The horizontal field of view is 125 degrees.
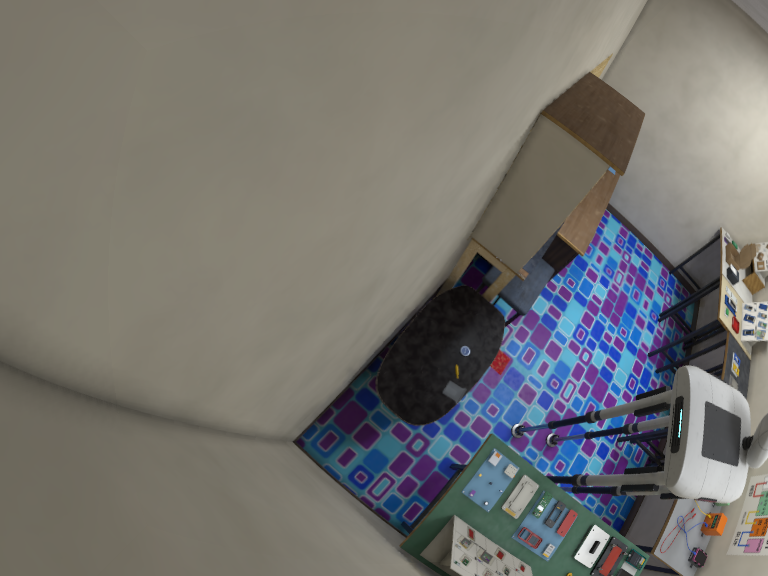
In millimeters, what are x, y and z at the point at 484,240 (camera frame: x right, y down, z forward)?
(495, -234, 1672)

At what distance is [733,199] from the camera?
195.7 centimetres

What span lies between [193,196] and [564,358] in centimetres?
262.2

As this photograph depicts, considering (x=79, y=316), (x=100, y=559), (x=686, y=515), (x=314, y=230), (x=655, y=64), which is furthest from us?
(x=655, y=64)

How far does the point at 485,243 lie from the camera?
168.1 centimetres

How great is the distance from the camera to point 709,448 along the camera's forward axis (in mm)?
675

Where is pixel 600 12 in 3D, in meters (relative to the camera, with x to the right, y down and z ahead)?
(0.698, -0.889, 0.729)

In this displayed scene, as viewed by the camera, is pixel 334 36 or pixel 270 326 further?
pixel 270 326

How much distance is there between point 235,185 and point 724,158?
3565 mm

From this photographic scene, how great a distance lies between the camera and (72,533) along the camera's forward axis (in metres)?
0.10

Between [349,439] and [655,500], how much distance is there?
7.505 feet

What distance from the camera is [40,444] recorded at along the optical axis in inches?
4.91

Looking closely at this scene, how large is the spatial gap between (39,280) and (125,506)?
0.16m

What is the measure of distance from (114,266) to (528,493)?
1.41m

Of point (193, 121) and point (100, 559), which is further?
point (193, 121)

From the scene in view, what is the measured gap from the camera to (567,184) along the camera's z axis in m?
1.14

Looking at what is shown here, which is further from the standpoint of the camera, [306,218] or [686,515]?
[686,515]

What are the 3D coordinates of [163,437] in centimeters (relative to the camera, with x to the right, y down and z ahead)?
(-26.1, 17.7, 33.3)

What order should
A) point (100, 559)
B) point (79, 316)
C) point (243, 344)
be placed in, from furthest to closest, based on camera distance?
point (243, 344)
point (79, 316)
point (100, 559)

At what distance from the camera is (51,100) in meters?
0.09

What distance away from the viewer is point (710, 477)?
63.9 cm

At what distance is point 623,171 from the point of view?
0.94m

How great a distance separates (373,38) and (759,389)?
117.42 inches
